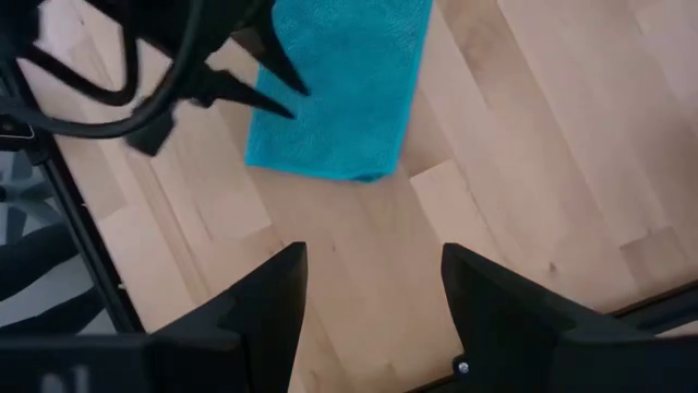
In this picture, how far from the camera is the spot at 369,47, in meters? 0.335
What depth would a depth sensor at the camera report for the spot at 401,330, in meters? 0.348
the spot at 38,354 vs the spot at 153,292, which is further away spot at 153,292
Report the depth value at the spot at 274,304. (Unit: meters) 0.066
